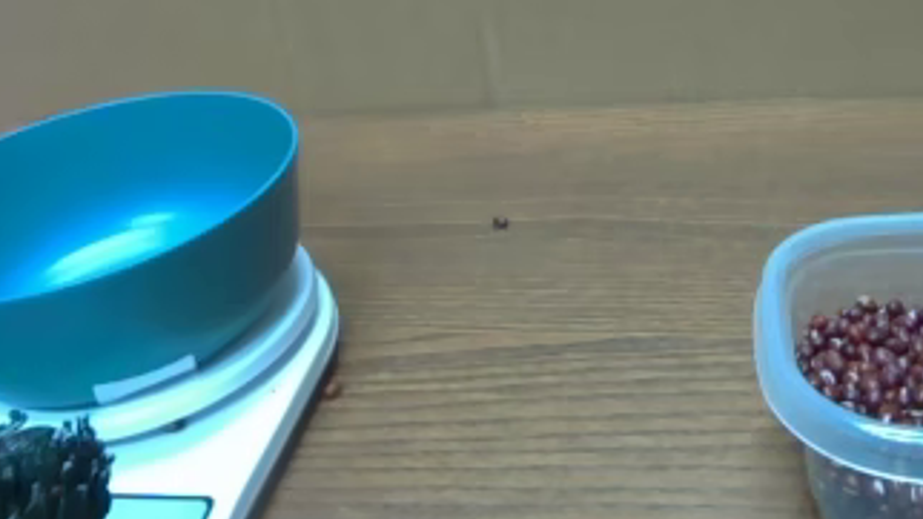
Prompt: Is the white scale located at column 196, row 434 sitting left or right of the bowl located at column 47, row 230 in the photo?
Response: right

Prompt: The bowl located at column 47, row 230 won't move. To reach it, does the white scale located at column 196, row 434 go up or down in the image?
Response: up

